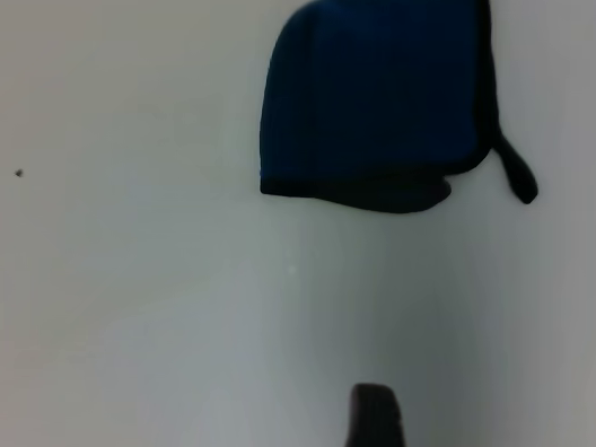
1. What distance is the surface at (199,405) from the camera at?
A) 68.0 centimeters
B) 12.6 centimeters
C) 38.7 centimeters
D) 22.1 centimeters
C)
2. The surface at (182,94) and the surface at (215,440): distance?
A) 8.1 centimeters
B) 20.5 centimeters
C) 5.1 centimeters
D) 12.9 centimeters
B)
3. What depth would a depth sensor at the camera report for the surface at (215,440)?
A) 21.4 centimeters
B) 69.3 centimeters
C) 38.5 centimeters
C)
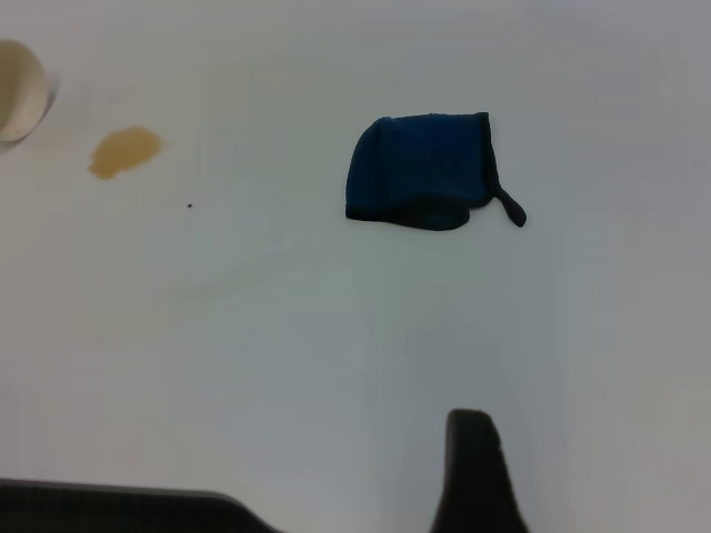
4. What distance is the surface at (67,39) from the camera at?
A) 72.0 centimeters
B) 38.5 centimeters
A)
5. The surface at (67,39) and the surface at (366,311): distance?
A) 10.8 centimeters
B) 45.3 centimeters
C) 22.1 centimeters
B)
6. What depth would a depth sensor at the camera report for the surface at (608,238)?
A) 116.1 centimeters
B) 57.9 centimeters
B)
